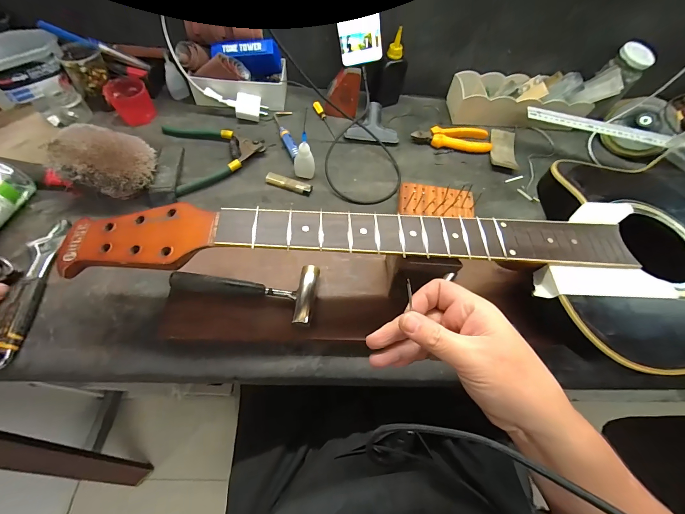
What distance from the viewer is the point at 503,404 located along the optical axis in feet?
0.753

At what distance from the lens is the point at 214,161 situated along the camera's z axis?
1.773 feet

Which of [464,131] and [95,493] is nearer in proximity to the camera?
[464,131]

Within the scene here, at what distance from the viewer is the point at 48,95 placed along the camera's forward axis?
52.0cm

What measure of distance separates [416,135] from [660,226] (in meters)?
0.393

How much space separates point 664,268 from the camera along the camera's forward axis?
378 mm

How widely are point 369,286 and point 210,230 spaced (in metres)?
0.209

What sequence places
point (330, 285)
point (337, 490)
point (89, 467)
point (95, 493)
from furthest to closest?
point (95, 493) → point (89, 467) → point (330, 285) → point (337, 490)

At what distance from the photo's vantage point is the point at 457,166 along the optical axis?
582 millimetres

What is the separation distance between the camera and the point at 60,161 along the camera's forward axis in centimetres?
40.5

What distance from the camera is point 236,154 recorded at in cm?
53.2

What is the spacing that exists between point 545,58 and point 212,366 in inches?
33.16

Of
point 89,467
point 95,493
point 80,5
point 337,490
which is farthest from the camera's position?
point 95,493

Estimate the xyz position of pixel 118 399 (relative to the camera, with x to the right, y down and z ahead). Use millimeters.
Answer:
(-720, 457, 972)

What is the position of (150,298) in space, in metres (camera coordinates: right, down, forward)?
(-0.256, 0.055, 0.404)

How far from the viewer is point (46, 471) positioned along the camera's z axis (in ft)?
2.250

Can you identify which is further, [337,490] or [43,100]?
[43,100]

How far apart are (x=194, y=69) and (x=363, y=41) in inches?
12.35

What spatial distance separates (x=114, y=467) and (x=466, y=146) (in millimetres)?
1208

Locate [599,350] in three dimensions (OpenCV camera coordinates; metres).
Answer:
(0.259, 0.094, 0.305)

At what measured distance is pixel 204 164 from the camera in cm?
53.5

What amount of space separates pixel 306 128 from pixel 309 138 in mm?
35

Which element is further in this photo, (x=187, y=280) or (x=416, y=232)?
(x=187, y=280)
